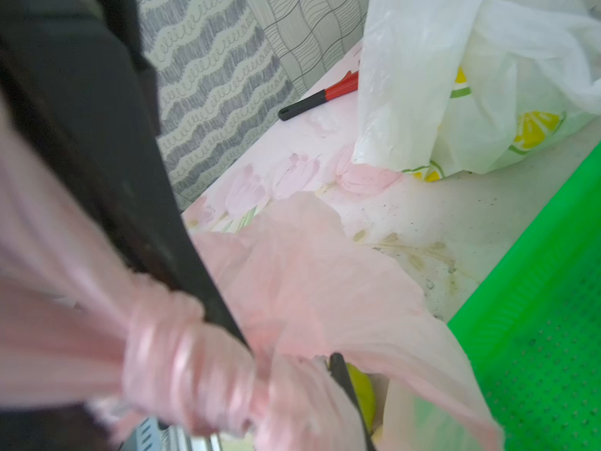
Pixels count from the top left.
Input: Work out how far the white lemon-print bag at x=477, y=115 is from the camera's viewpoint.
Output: 23.3 centimeters
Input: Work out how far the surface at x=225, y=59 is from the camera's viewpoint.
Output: 49.7 centimeters
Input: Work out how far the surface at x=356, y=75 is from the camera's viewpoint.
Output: 46.2 centimeters
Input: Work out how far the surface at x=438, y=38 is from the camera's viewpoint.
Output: 20.2 centimeters
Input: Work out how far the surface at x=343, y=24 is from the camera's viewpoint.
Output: 55.3 centimeters
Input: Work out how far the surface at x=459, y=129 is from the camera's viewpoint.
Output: 24.5 centimeters
